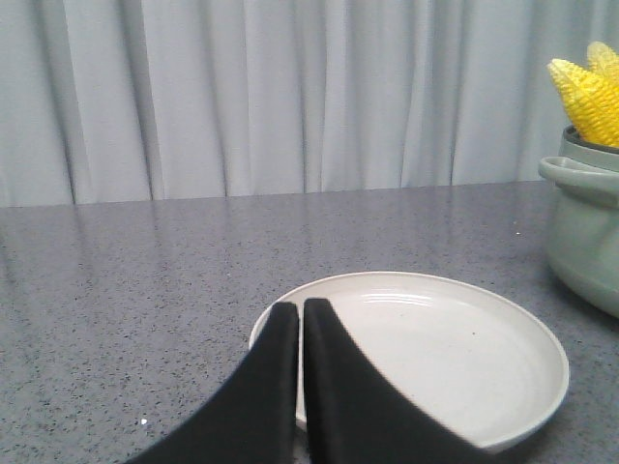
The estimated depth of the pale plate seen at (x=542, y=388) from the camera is twenty-eight centimetres.
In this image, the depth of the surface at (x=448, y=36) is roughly seventy-three centimetres.
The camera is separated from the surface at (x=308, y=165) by seventy-eight centimetres.
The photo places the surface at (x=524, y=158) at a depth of seventy-nine centimetres.
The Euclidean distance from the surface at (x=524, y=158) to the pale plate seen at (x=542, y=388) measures sixty centimetres.
